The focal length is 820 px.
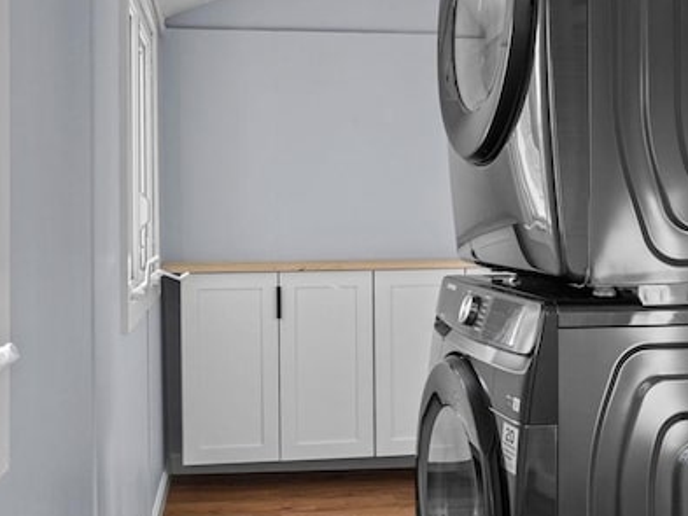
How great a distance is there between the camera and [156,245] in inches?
148

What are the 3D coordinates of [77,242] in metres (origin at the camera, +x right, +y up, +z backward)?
(-0.52, 0.03, -1.61)

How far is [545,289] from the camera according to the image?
1.33 metres

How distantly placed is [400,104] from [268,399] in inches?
63.0

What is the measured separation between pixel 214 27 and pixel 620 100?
3.11 meters

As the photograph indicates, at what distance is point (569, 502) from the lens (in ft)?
3.85

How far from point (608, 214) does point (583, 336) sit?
178mm

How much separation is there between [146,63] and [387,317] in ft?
5.04

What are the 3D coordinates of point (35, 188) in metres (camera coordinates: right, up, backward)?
(-0.48, 0.11, -1.27)

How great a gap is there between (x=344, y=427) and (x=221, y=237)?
1104 mm

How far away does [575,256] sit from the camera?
116cm

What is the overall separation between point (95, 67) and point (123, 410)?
3.31 ft

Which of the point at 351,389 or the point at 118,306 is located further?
the point at 351,389

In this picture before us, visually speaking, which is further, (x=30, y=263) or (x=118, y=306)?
(x=118, y=306)

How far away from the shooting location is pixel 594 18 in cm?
116

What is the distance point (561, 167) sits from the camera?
1.15 m

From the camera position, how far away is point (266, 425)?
12.1ft

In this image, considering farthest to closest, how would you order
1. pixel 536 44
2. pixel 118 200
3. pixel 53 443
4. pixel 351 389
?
pixel 351 389 > pixel 118 200 > pixel 53 443 > pixel 536 44

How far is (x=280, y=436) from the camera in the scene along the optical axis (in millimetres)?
3695

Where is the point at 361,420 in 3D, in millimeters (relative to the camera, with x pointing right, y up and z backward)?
(79, -736, -3735)

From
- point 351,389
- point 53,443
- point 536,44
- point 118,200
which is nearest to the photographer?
point 536,44

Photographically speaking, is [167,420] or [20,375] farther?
[167,420]

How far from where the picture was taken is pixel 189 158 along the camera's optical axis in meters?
3.99
